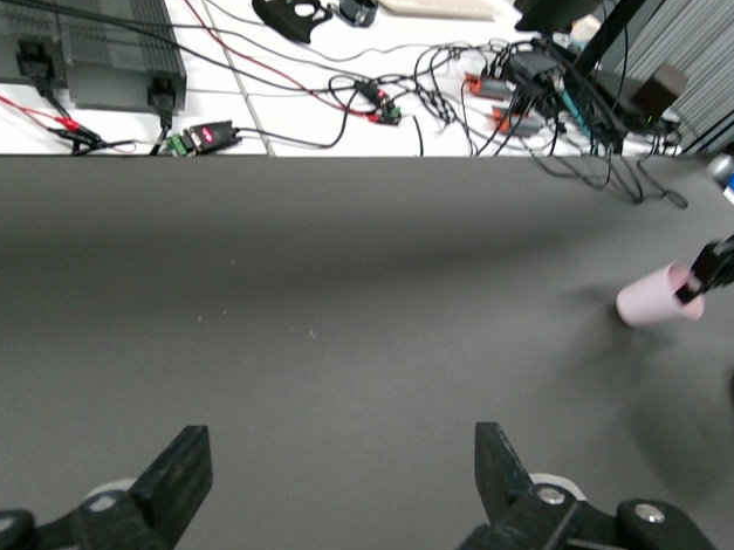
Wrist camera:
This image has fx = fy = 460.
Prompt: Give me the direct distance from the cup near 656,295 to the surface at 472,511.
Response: 40.3 cm.

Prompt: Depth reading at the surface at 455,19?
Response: 111.0 cm.

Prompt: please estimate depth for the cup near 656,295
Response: 60.5 cm.

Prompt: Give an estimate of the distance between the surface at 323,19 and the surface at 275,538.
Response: 84.0 cm.

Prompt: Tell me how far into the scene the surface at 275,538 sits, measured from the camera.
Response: 33.8 cm.

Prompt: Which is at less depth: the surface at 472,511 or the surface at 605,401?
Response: The surface at 472,511.

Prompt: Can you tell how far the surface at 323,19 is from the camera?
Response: 84.1 cm.

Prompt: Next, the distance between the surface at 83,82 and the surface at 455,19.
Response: 91.4 cm.

